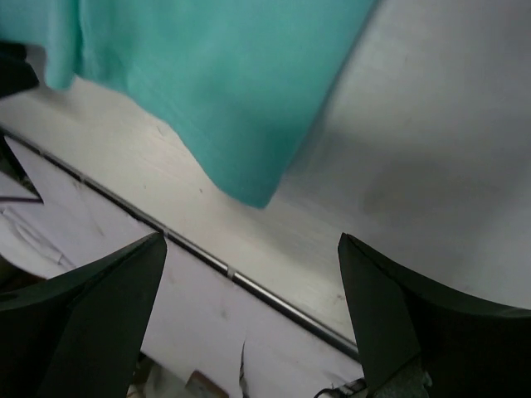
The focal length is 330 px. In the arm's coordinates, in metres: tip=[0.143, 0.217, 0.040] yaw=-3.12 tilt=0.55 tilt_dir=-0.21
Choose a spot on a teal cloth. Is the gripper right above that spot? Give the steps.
Teal cloth: pixel (238, 74)
Spot straight below the gripper: (285, 199)
Gap right in the picture: about -0.023 m
Gap up in the picture: about 0.063 m
Picture right, in the arm's axes = (cos(yaw), sin(yaw)) = (cos(-3.12), sin(-3.12)) = (-1.000, -0.022)
Picture up, in the arm's axes = (-sin(yaw), cos(yaw)) = (0.022, -1.000)
Move = gap right * picture right + gap up * picture up = -0.023 * (-1.000, -0.022) + 0.063 * (0.022, -1.000) = (0.024, -0.062) m
New position = tip + move = (0.143, 0.217) + (0.024, -0.062) = (0.167, 0.155) m
Length of the move = sqrt(0.024^2 + (-0.062)^2) = 0.066 m
Lined up (within 0.02 m)? 0.066 >= 0.02, so no
